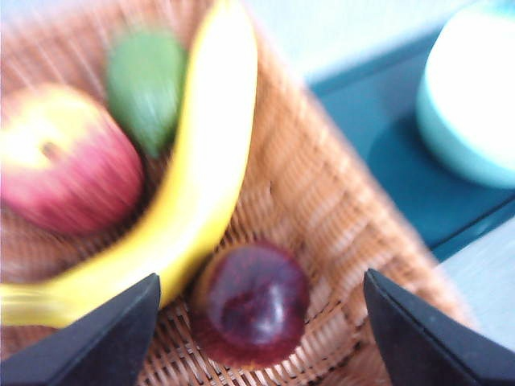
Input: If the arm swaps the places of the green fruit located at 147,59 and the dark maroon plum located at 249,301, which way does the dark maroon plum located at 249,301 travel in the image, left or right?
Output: left
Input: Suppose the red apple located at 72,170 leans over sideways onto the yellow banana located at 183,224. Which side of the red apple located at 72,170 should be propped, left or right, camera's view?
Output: right
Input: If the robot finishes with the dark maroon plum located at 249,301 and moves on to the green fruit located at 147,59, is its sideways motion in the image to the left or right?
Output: left
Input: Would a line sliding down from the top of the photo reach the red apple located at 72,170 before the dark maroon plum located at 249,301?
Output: yes
